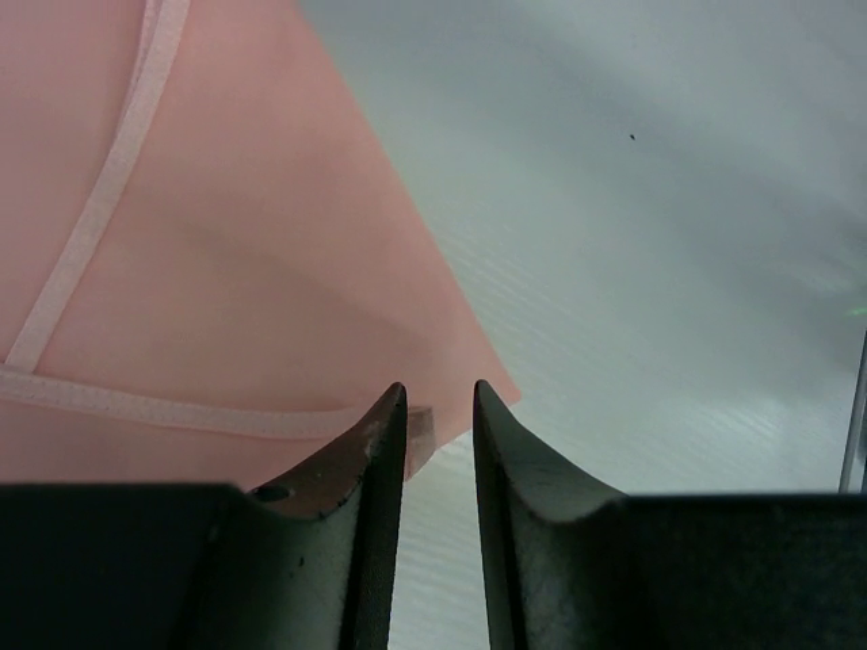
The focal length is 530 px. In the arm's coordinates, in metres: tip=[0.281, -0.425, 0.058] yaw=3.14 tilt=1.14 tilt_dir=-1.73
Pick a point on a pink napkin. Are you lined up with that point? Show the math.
Pink napkin: at (224, 271)
Where the gripper would land, going straight down: (395, 407)
Offset right in the picture ≈ -0.061 m
Offset up in the picture ≈ 0.044 m
Picture right, in the arm's axes = (cos(yaw), sin(yaw)) = (cos(3.14), sin(3.14)) = (-1.000, 0.002)
Picture up, in the arm's axes = (-sin(yaw), cos(yaw)) = (-0.002, -1.000)
Move = offset right * picture right + offset up * picture up = -0.061 * (-1.000, 0.002) + 0.044 * (-0.002, -1.000) = (0.061, -0.044) m
New position = tip + move = (0.281, -0.425) + (0.061, -0.044) = (0.342, -0.469) m
Distance to move = sqrt(0.061^2 + (-0.044)^2) = 0.075 m
Lined up (within 0.02 m)? 0.075 >= 0.02, so no
